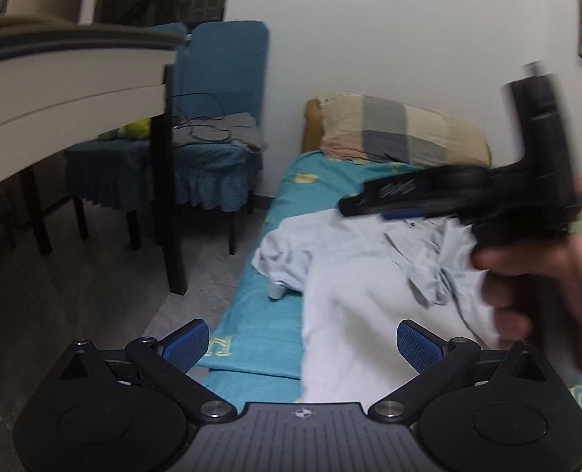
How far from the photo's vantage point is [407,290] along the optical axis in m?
0.40

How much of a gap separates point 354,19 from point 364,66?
0.23 metres

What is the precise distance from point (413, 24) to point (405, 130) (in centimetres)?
54.9

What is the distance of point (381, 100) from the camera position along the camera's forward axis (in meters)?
1.04

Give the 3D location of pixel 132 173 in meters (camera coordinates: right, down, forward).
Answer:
(-0.560, -0.226, 0.927)

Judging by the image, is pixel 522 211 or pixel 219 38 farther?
pixel 219 38

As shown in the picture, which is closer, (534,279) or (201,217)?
(534,279)

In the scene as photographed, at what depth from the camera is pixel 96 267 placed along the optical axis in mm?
991

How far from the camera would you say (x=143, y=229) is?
1222mm

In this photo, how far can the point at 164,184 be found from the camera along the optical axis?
736mm

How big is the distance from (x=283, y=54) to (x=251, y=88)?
0.690 feet

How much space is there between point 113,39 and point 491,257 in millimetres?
586

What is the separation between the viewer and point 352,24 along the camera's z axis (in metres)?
1.02

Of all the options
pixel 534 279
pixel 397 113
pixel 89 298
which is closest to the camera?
pixel 534 279

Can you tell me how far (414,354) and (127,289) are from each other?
3.396 ft

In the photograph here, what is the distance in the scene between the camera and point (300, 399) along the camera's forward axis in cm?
25.3

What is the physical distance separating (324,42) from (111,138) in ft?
3.17

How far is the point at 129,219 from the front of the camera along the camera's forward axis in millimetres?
1049

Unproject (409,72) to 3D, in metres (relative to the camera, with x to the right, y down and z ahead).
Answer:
(0.505, -0.718, 1.077)

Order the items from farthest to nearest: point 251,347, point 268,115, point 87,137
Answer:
point 268,115 → point 87,137 → point 251,347

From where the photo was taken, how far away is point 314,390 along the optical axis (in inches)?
9.81

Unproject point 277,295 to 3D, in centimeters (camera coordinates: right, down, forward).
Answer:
(-1.7, 7.7, 38.2)

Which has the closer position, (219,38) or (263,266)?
(263,266)
